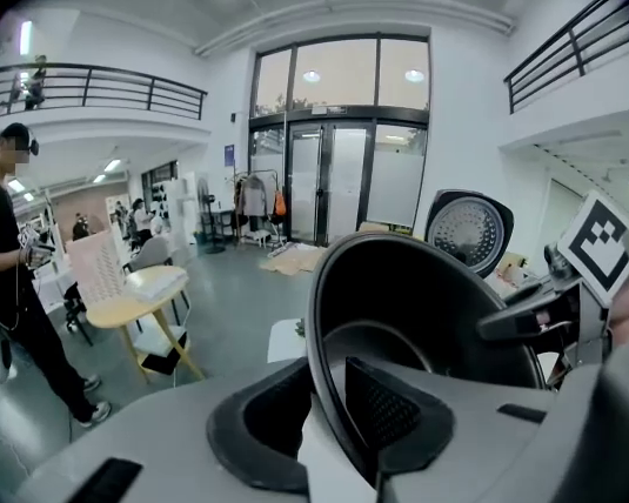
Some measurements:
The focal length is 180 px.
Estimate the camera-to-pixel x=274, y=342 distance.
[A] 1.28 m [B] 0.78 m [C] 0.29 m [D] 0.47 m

D

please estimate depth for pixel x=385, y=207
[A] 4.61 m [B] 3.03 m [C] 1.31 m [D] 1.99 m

B

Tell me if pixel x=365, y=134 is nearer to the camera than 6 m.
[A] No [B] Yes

B

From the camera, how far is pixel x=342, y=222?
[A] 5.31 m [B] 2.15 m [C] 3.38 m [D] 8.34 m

C

